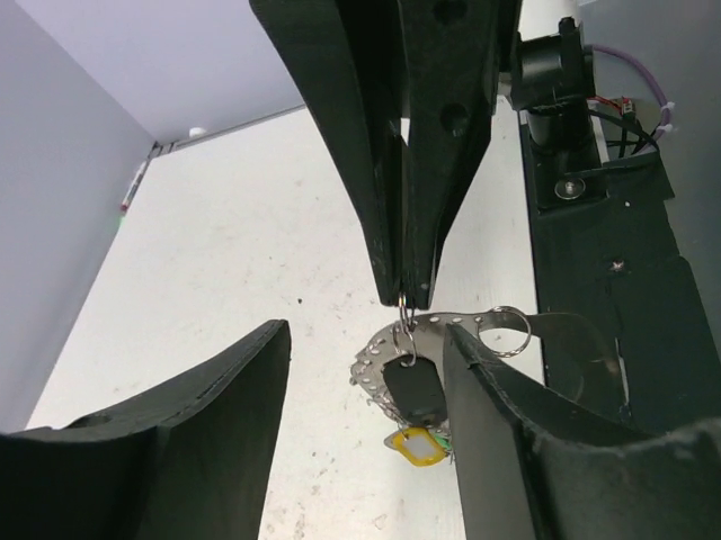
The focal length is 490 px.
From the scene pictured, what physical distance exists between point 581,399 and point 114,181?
90.0cm

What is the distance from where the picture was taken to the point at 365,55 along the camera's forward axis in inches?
5.35

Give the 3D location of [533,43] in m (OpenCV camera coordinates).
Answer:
(0.156, -0.204, 0.432)

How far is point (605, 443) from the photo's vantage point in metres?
0.06

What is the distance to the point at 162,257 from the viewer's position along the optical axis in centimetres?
78.2

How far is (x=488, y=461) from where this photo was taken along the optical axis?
0.08m

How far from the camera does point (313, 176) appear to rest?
0.73m

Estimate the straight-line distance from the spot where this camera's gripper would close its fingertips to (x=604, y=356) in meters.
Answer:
0.33

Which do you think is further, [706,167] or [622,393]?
[706,167]

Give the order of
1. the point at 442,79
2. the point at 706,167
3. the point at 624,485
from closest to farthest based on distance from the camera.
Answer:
the point at 624,485, the point at 442,79, the point at 706,167

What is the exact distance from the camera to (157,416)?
7.7cm

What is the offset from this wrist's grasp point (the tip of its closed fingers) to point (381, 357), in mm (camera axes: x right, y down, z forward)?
(7, 16, 43)

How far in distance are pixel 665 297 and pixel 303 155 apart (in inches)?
21.25

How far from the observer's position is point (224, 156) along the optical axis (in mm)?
868

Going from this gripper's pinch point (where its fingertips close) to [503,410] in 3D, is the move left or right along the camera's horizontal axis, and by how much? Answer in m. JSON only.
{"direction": "right", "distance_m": 0.022}

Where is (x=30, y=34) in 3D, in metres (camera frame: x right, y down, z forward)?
(-0.552, -0.396, 0.839)

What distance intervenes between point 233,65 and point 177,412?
2.968 feet

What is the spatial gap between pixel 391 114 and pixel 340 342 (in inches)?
15.86

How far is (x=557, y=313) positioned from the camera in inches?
17.30

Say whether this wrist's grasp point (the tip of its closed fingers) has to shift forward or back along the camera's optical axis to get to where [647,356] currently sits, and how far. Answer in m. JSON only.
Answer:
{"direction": "forward", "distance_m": 0.240}

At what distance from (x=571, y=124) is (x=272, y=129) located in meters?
0.52

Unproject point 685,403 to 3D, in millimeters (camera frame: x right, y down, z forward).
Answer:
(249, 102, 358)

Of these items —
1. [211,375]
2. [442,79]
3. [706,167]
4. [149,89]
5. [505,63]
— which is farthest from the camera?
[149,89]

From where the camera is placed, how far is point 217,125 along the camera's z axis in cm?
99.5

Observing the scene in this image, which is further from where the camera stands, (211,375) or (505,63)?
(505,63)

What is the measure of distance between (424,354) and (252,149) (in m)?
0.73

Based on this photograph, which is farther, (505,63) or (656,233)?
(656,233)
